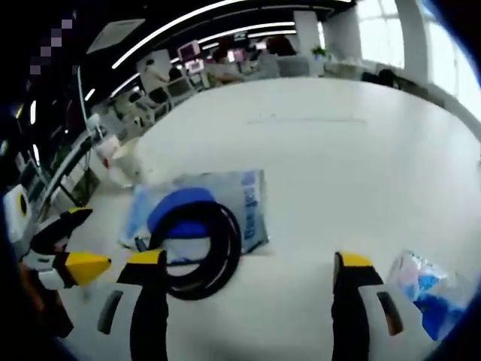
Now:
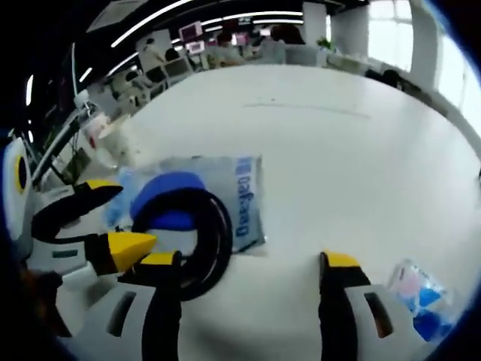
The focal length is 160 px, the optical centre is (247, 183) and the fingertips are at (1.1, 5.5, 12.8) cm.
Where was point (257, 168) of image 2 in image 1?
[260, 179]
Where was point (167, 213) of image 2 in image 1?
[180, 224]
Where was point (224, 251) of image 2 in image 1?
[234, 254]
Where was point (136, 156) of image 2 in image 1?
[149, 175]
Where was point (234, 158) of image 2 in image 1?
[240, 172]
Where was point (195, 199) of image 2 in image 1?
[206, 210]
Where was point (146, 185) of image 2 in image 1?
[161, 201]
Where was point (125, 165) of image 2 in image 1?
[139, 184]
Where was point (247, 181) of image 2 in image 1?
[252, 191]
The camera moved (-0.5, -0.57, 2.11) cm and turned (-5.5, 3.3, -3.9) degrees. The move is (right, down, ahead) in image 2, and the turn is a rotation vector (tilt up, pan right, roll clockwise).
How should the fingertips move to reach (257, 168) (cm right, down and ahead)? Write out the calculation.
Same point in image 1: (260, 179)
Lens distortion: small
Corrected for the turn = (260, 179) rotated by (5.5, -3.3, 3.9) degrees = (252, 164)
Parallax in x = 252 - 257 = -5 px, too small to triangulate
Estimated depth: about 15.9 cm
Right of the camera = (x - centre x) * depth / focal length = (257 - 247) * 15.9 / 160 = 1.0 cm
Down from the camera = (y - centre y) * depth / focal length = (168 - 183) * 15.9 / 160 = -1.5 cm
From the fingertips = (right, down, depth) - fingertips = (1.0, -1.5, 15.9) - (1.1, 5.5, 12.8) = (-0.1, -7.0, 3.1) cm
Is that point where the fingertips would close? no
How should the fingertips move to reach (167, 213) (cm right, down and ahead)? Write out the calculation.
Same point in image 1: (180, 224)
Lens distortion: too large to triangulate
Estimated depth: about 14.7 cm
Right of the camera: about -8.3 cm
Down from the camera: about 3.0 cm
From the fingertips = (right, down, depth) - fingertips = (-8.3, 3.0, 14.7) - (1.1, 5.5, 12.8) = (-9.4, -2.5, 1.9) cm
Is that point where the fingertips would close? no
